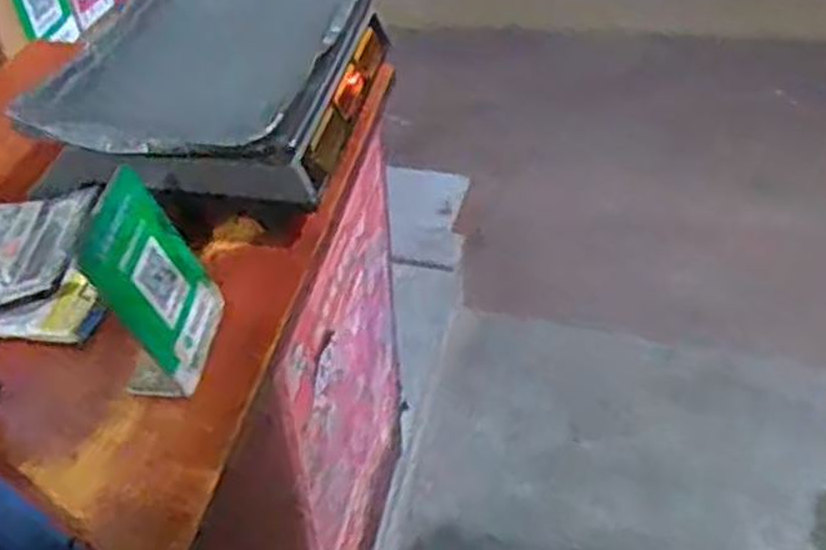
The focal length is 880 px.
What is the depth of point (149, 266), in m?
0.67
